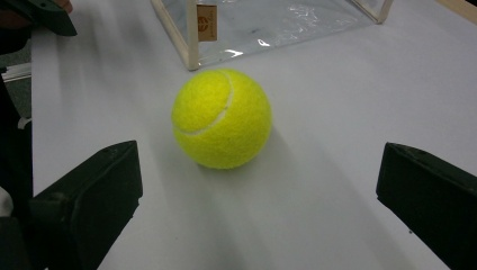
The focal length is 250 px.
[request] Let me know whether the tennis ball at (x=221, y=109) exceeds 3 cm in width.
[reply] yes
